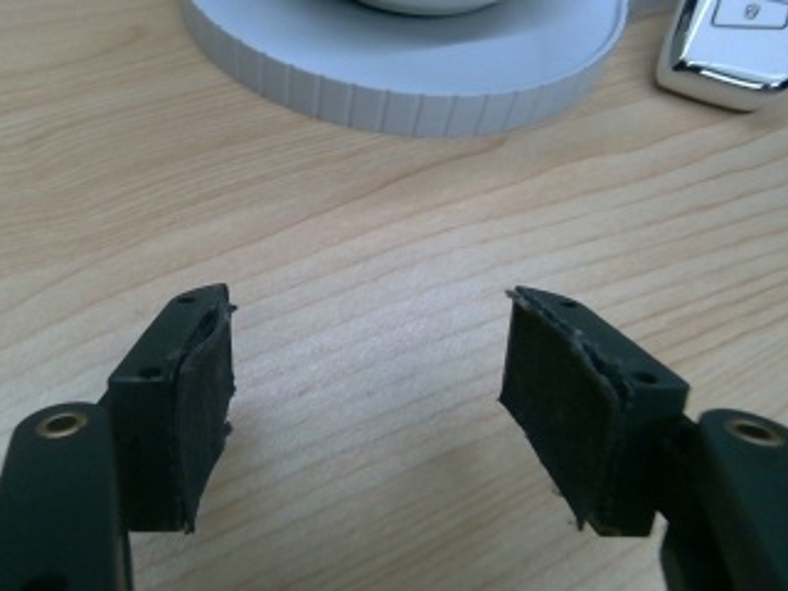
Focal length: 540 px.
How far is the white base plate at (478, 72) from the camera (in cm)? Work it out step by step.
Physical span ≈ 12.3 cm
Edges: (225, 68), (597, 68)
Span in pixels = 597 - 225 = 372 px
Distance = focal length * physical span / span in pixels = 540 * 12.3 / 372 = 17.9 cm
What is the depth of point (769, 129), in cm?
18.3
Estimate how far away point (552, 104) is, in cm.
17.5
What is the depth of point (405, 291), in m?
0.137
